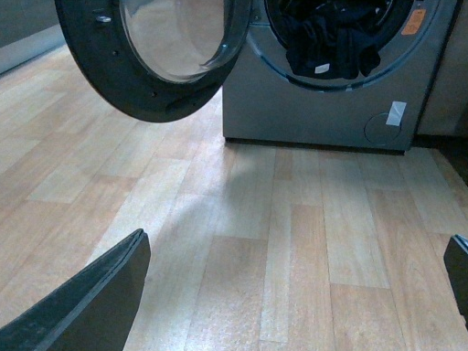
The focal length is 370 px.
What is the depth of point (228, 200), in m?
0.979
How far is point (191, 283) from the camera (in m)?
0.744
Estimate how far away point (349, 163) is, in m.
1.167
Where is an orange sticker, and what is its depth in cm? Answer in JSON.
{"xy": [418, 15], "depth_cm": 94.6}
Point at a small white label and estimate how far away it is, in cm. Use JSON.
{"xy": [398, 110], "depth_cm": 112.0}
